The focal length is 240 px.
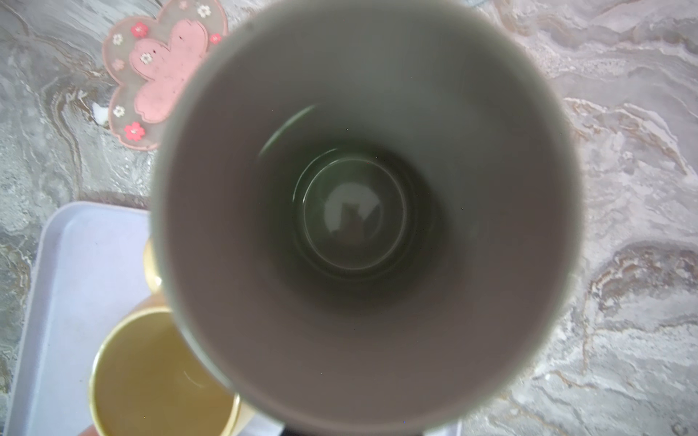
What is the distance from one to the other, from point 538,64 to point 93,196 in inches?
17.26

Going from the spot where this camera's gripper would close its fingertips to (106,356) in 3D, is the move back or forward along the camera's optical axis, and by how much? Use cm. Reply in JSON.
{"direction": "forward", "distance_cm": 4.2}

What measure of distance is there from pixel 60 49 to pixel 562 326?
0.532 m

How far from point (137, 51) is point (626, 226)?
1.596 ft

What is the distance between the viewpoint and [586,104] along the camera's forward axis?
0.235m

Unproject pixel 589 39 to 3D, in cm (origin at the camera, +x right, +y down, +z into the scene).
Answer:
(23.2, -15.7, 23.8)

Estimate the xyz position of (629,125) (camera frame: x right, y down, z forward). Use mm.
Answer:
(266, -77, 234)

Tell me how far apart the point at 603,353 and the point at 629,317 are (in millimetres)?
40

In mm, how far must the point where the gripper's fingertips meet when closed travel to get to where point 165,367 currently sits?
157

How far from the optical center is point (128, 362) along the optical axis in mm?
147

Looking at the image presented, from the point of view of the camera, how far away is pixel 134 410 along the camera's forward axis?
0.148 meters

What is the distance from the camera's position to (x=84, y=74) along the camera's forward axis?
0.234m

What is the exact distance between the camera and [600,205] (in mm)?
231

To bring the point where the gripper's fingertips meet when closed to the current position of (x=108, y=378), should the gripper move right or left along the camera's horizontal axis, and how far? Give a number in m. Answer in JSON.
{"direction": "left", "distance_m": 0.136}

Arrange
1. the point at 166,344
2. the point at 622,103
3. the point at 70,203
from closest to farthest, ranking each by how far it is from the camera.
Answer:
the point at 166,344, the point at 70,203, the point at 622,103

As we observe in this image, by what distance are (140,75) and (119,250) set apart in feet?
0.506

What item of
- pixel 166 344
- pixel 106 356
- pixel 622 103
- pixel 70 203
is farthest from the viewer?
pixel 622 103

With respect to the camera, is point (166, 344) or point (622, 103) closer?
point (166, 344)

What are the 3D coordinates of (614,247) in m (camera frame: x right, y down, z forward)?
(0.246, 0.031, 0.229)

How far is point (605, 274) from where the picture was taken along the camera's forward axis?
22.8 cm

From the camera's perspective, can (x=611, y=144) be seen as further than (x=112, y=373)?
Yes

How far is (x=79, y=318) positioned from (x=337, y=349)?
0.957 ft

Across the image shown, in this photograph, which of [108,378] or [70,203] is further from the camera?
[70,203]

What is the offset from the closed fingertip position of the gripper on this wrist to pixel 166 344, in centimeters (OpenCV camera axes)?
(-12.7, 3.6, 7.7)

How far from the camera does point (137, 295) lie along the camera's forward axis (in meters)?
0.223

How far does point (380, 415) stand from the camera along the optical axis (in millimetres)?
47

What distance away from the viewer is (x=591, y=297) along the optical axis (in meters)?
0.227
